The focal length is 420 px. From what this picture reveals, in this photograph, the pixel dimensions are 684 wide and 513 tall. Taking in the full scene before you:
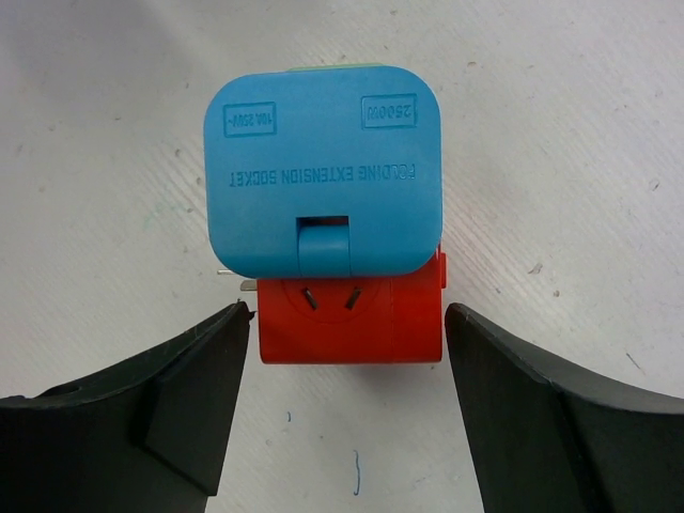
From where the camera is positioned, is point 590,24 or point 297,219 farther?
point 590,24

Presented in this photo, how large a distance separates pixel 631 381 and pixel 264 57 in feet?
0.771

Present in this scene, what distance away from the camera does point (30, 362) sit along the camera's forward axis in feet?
0.744

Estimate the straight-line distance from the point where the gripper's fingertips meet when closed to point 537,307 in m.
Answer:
0.103

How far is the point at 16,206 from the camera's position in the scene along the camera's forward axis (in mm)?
222

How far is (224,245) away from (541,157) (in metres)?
0.154

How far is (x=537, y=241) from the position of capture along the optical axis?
197 millimetres

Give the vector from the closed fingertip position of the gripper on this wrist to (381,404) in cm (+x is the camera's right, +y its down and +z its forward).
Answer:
(1.7, 5.3, 6.0)

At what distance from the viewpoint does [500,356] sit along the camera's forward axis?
96mm

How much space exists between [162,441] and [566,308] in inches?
7.14

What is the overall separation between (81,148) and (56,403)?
7.83 inches

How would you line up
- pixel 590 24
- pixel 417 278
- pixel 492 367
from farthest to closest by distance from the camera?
1. pixel 590 24
2. pixel 417 278
3. pixel 492 367

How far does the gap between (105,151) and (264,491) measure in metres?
0.195

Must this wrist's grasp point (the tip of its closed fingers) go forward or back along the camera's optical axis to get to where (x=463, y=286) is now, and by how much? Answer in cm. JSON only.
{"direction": "forward", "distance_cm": 5.2}

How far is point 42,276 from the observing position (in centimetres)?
22.3

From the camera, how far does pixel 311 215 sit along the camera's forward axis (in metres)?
0.111

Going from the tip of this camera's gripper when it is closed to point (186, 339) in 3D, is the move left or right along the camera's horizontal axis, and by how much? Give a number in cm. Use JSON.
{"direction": "left", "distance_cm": 4.1}

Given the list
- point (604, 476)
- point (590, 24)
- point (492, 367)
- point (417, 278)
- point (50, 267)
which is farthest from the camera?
point (50, 267)

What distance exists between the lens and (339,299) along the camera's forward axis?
133mm

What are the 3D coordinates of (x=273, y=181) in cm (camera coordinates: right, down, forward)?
(-2.0, -2.2, 11.1)

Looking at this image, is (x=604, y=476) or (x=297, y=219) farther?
(x=297, y=219)

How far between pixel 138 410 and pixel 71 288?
18.6 cm

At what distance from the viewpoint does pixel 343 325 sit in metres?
0.134

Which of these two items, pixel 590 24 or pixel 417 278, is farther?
pixel 590 24

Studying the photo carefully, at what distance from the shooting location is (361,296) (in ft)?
0.434

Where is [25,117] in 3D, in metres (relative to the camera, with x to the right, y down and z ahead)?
(-0.171, -0.077, 0.218)

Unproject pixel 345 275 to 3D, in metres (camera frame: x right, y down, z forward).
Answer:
(-0.001, 0.003, 0.117)
